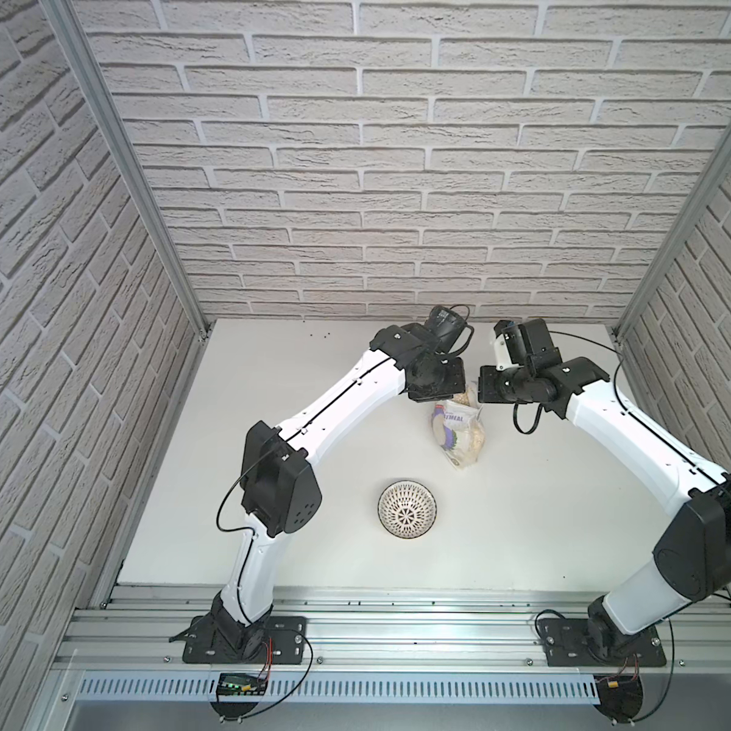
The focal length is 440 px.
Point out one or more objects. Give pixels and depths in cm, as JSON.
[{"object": "left green circuit board", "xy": [228, 684], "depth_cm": 73.3}, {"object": "white slotted cable duct", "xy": [198, 688], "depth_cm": 71.0}, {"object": "right round black controller", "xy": [621, 695], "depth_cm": 70.2}]
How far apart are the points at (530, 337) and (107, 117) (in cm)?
86.4
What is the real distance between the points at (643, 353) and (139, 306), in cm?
124.4
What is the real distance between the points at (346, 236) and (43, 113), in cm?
56.8
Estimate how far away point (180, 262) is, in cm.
109.1
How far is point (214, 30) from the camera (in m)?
0.734
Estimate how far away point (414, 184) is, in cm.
94.2
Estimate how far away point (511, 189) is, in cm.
95.2
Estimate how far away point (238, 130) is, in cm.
85.9
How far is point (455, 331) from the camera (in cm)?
68.2
